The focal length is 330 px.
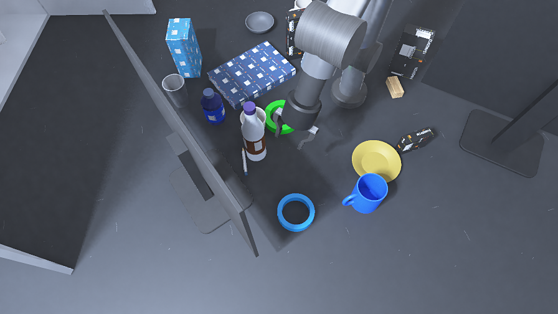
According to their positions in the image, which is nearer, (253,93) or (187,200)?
(187,200)

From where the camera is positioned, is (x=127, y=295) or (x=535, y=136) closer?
(x=127, y=295)

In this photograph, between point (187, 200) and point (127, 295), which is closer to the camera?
point (127, 295)

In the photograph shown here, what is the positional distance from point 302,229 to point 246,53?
0.641m

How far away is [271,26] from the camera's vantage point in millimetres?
1196

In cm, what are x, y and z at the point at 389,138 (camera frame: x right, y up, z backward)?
(34.0, 5.7, -100.5)

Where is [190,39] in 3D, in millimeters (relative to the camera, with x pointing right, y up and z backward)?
(-275, 366, -1018)

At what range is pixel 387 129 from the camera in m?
1.020

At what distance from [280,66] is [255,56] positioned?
0.100 metres

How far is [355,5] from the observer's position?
21.52 inches

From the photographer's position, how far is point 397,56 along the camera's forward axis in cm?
105.9

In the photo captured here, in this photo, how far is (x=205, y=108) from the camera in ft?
3.154

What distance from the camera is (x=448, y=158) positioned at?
97.0cm

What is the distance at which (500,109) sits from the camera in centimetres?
89.7

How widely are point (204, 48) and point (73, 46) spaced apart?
0.487 meters

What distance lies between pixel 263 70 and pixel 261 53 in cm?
7.4

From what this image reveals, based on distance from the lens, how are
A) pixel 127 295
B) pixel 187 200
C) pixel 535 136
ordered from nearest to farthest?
1. pixel 127 295
2. pixel 187 200
3. pixel 535 136

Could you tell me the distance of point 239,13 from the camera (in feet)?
4.193

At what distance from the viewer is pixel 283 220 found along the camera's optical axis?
34.00 inches

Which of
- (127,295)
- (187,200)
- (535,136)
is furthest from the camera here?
(535,136)

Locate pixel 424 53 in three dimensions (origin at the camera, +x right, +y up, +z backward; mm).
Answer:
(449, 320, -1008)

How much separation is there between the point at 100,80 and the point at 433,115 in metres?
1.122

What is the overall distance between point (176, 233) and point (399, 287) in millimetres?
589
